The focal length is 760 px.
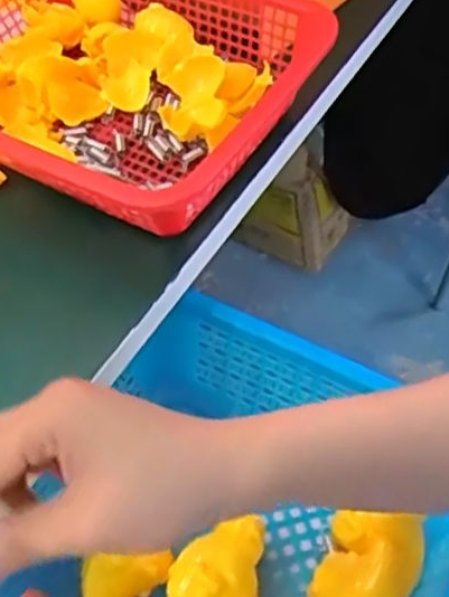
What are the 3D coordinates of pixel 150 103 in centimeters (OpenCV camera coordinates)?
(-5.4, -14.4, 54.9)

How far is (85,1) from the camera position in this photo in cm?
59.7

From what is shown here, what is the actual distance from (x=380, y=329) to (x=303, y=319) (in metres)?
0.134

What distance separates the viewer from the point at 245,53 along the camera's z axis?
0.565 metres

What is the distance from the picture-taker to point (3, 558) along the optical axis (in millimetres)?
296

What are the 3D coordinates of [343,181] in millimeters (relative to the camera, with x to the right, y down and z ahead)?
(197, -194, 1253)

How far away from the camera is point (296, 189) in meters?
1.245

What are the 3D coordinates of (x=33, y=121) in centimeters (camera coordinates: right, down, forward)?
(-14.2, -13.1, 55.1)

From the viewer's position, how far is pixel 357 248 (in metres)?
1.480

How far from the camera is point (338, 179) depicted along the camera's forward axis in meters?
1.253

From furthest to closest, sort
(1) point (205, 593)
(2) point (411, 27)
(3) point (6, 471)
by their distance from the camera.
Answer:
(2) point (411, 27), (1) point (205, 593), (3) point (6, 471)

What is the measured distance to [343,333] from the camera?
1.349m

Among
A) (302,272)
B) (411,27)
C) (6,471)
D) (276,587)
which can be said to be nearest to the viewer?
(6,471)

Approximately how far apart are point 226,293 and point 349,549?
97.7cm

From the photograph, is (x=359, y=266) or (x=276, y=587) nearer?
(x=276, y=587)

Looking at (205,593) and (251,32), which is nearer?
(205,593)

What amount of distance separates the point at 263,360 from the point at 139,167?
0.158 m

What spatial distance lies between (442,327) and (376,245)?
23.8cm

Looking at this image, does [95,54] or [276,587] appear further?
[95,54]

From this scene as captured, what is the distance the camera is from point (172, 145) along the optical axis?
52.6 cm

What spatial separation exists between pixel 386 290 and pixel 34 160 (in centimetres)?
103.8

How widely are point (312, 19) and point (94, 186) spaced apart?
0.681 ft

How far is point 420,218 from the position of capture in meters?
1.517
